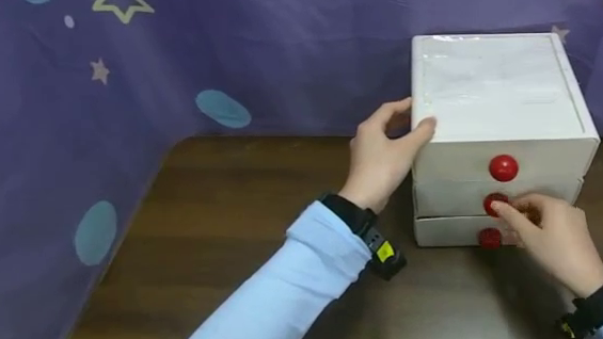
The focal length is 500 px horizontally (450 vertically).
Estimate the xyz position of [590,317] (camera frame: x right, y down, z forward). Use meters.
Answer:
(0.249, 0.147, 0.399)

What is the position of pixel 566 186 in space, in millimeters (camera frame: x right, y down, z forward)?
(285, 22, 499)

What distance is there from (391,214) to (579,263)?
0.294 metres

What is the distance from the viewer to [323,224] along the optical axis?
42.1 centimetres

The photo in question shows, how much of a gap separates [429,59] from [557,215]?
249mm

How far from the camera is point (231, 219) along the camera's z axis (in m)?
0.728

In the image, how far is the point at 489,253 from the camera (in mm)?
594

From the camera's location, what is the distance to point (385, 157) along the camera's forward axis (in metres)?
0.454

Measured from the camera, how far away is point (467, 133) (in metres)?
0.470

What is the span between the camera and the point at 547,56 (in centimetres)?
52.9

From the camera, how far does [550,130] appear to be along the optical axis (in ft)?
1.481

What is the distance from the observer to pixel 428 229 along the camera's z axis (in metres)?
0.595

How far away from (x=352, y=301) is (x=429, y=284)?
0.308 ft

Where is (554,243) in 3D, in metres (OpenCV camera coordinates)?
(0.231, 0.078, 0.429)

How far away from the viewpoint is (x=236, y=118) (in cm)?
81.4

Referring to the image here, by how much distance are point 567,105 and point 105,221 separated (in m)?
0.572
